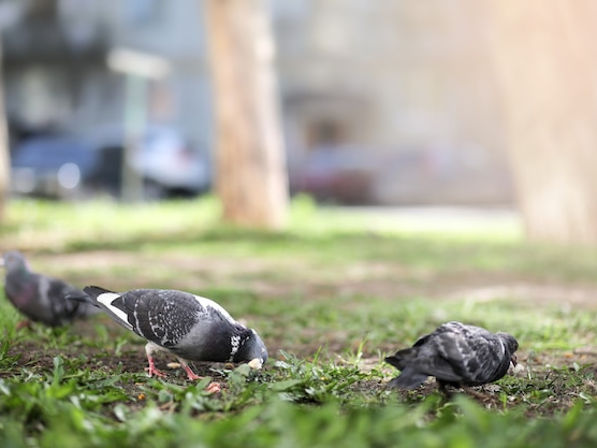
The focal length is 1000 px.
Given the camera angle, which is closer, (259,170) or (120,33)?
(259,170)

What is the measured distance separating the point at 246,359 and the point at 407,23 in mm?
32103

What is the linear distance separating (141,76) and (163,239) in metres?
6.11

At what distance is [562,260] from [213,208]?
5.61 m

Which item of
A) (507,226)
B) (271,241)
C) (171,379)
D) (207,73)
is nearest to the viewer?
(171,379)

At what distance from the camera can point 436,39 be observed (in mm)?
34886

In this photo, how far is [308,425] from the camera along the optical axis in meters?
2.81

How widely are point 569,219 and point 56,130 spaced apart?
22.8 m

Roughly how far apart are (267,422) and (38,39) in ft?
103

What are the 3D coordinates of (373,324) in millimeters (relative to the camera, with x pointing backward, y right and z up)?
(-6017, 450, -609)

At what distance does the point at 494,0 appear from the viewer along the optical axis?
11450 mm

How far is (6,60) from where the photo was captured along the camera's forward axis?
3273 cm

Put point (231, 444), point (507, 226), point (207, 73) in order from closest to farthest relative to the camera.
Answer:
point (231, 444) → point (507, 226) → point (207, 73)

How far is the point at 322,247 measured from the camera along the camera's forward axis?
36.4 ft

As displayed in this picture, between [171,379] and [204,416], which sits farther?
[171,379]

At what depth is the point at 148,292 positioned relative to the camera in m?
4.17

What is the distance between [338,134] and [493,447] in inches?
1264

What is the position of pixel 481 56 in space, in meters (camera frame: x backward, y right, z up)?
(-34.20, 6.28, 5.74)

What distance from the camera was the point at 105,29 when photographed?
32.4 meters

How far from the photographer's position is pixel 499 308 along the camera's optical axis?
678 centimetres

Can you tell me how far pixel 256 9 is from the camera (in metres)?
12.6

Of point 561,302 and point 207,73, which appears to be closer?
point 561,302

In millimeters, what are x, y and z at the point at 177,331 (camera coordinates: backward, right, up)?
(-3979, -482, -429)
